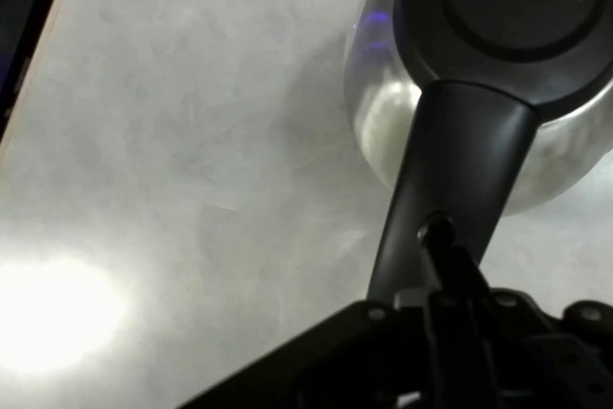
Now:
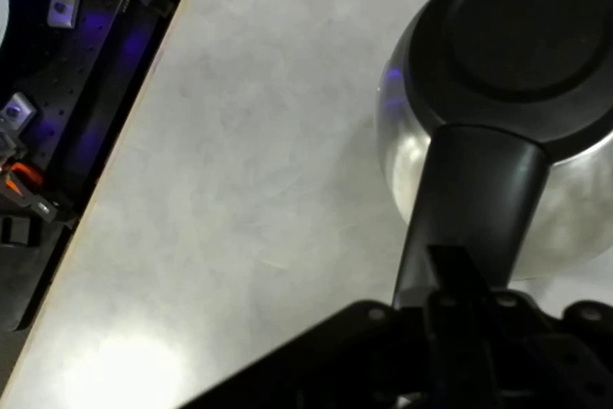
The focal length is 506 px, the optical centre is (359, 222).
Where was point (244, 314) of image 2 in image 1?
[193, 257]
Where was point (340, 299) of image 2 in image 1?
[295, 239]
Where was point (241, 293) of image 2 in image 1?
[189, 237]
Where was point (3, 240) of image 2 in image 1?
out of view
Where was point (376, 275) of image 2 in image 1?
[332, 214]
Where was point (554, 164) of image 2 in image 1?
[542, 125]
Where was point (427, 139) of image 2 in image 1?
[417, 91]
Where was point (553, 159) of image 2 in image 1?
[541, 120]
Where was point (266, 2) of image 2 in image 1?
out of view
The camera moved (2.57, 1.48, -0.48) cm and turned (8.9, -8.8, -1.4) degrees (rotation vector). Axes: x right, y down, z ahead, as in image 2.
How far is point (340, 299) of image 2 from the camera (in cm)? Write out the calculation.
Same point in image 1: (295, 239)
Lens distortion: small
Without the rotation = (295, 239) rotated by (-8.9, 8.8, 1.4) degrees = (371, 318)
Disparity in x = 371 - 340 = 31 px
Pixels from centre = 371 - 359 = 12 px
Depth = (focal length * move right - pixels from centre * move ahead) / disparity = (506 * 2.57 - 12 * (-0.48)) / 31 = (1300.42 - (-5.76)) / 31 = 1306.18 / 31 = 42.1 cm
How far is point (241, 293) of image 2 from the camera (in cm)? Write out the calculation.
Same point in image 1: (189, 237)
Lens distortion: small
Without the rotation = (189, 237) rotated by (-8.9, 8.8, 1.4) degrees = (269, 312)
Disparity in x = 269 - 241 = 28 px
Pixels from centre = 269 - 359 = -90 px
Depth = (focal length * move right - pixels from centre * move ahead) / disparity = (506 * 2.57 - (-90) * (-0.48)) / 28 = (1300.42 - 43.2) / 28 = 1257.22 / 28 = 44.9 cm
